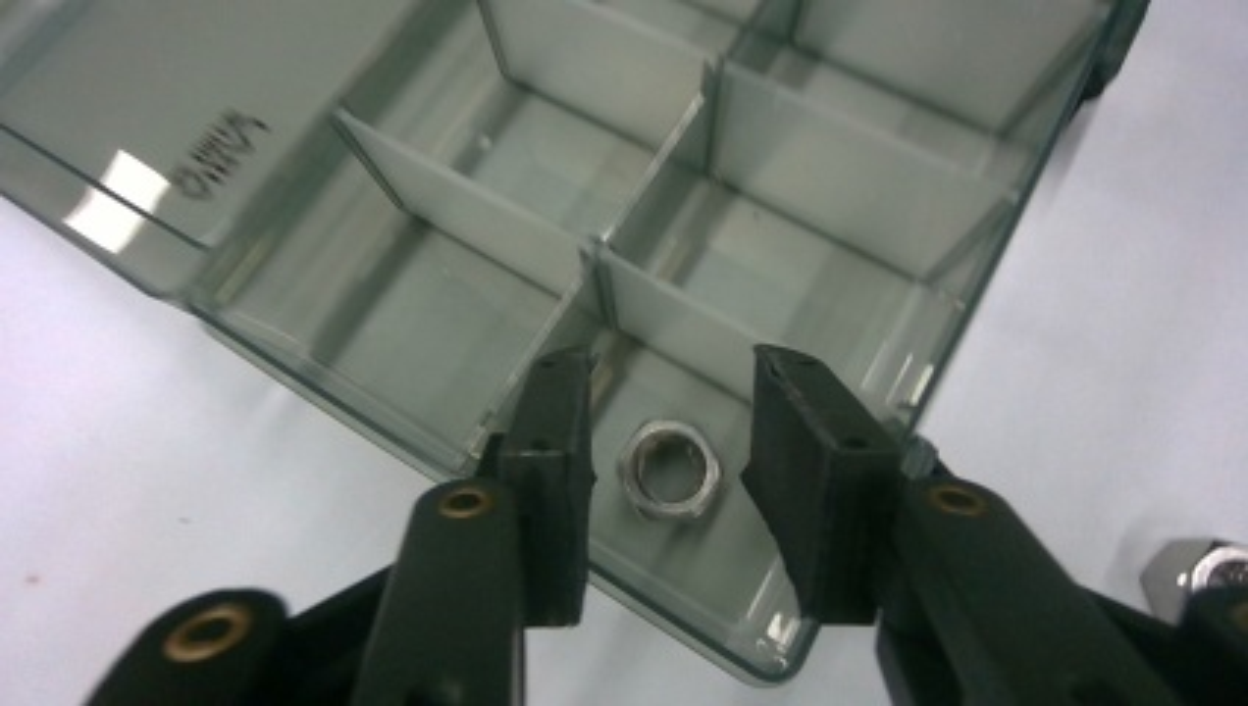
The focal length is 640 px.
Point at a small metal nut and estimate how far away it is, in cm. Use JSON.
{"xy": [663, 433], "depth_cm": 14.4}
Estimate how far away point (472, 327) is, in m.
0.160
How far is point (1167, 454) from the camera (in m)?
0.145
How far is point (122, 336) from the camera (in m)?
0.165
